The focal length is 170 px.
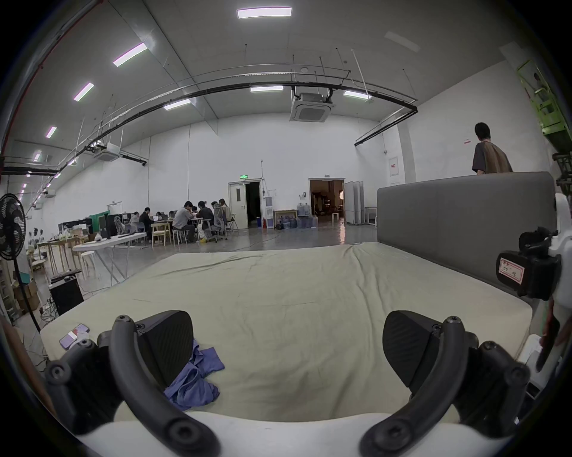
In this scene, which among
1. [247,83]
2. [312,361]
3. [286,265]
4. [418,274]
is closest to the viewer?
[312,361]

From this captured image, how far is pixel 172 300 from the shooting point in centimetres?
59.9

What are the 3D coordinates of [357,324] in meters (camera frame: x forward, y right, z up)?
(0.439, 0.219, -0.295)

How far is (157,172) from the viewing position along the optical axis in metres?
6.436

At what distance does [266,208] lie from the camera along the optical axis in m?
6.970

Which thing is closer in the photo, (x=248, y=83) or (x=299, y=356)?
(x=299, y=356)

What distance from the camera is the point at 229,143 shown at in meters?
6.648

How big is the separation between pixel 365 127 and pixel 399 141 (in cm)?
191.4

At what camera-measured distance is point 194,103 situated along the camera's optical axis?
4.139m

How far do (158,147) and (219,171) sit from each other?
3.935 meters

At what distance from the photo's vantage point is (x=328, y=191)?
25.645ft

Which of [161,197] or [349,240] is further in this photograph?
[161,197]

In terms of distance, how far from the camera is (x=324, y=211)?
8.148m

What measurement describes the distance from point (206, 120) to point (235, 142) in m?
1.709

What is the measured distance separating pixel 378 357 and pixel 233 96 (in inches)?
295.49

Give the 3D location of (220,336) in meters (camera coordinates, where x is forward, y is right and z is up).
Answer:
(0.420, -0.199, -0.322)

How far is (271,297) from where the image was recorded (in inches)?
25.94

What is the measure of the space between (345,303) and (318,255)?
65.6 centimetres

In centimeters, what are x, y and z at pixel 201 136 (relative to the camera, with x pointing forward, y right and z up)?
(647.5, -390.9, 428.3)

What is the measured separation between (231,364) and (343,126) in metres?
8.824

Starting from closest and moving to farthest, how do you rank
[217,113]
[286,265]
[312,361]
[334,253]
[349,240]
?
[312,361] < [286,265] < [334,253] < [349,240] < [217,113]

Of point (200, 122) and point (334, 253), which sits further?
point (200, 122)

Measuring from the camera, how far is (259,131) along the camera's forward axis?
21.904ft
